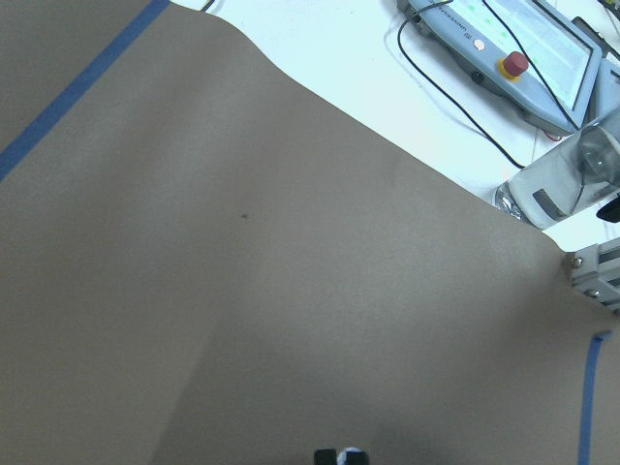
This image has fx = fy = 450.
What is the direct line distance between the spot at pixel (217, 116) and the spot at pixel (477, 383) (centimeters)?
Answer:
It comes to 24.1 cm.
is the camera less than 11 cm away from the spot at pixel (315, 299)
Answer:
No.
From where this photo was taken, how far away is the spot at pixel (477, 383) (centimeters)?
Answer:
Estimated at 29.2 cm.
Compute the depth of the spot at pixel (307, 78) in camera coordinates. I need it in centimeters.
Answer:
Roughly 47.8 cm from the viewpoint.
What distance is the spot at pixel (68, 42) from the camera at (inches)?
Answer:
Maybe 10.6 in.
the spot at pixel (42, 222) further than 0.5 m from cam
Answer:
No.
